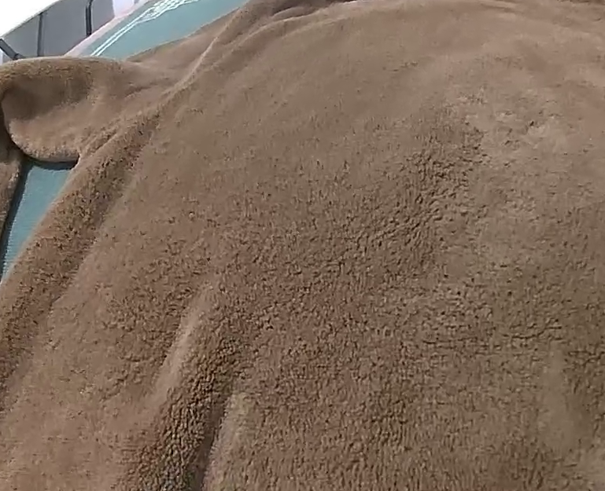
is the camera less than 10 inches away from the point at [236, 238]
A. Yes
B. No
A
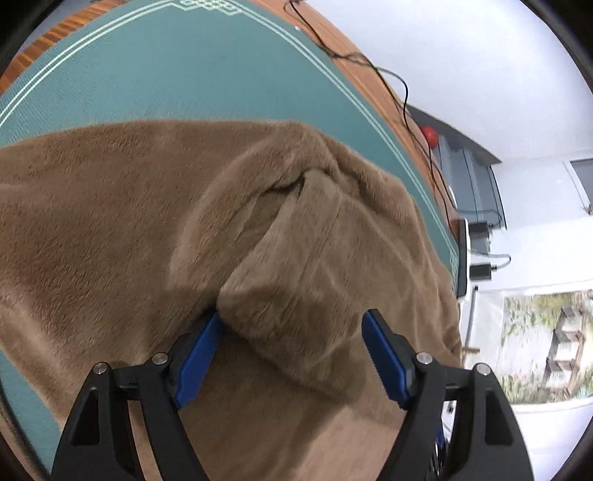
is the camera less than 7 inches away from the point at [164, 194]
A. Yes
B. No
A
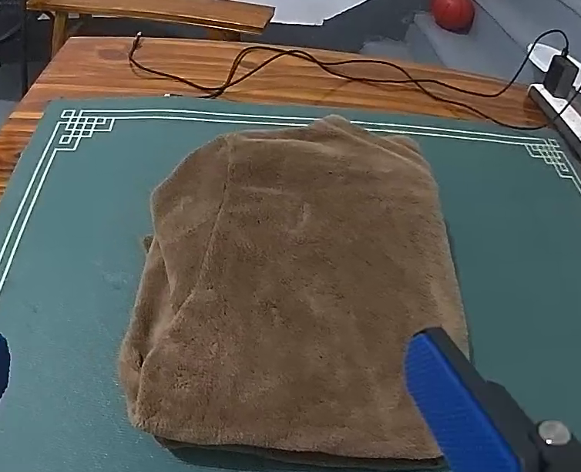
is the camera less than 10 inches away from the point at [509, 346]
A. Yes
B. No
B
